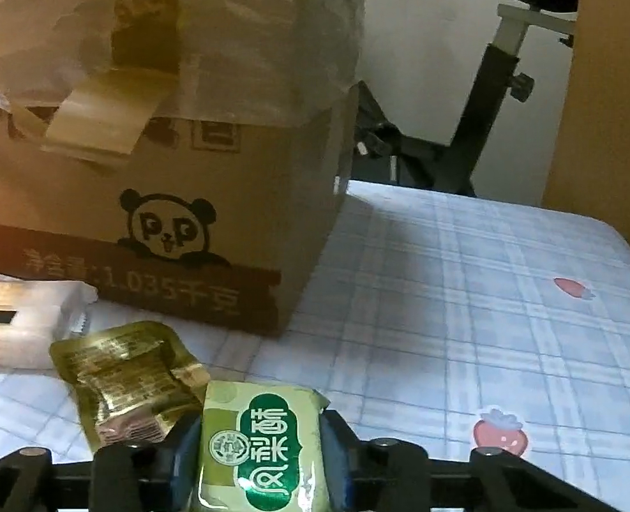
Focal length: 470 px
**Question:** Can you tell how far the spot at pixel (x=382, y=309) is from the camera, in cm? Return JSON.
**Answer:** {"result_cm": 24.9}

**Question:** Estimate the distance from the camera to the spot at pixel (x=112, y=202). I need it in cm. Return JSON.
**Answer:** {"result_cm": 20.3}

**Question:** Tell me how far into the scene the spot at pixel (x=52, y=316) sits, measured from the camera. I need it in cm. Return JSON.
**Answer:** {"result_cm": 19.1}

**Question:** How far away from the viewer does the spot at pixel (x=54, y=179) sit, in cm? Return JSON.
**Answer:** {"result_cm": 20.4}

